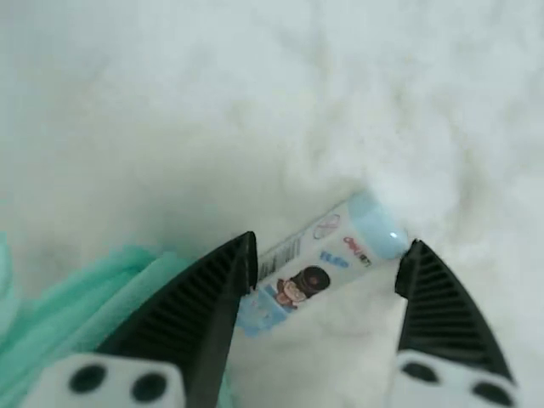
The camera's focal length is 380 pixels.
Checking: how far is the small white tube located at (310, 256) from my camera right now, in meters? I'd estimate 0.139 meters.
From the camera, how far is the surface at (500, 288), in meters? It's 0.147 meters away.
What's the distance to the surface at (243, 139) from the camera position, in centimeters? Its depth is about 14.2 centimeters.
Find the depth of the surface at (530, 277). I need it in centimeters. That's 14.4 centimeters.
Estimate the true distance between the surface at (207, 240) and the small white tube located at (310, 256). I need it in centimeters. About 4.4 centimeters, straight-line.
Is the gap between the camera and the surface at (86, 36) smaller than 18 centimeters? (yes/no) yes
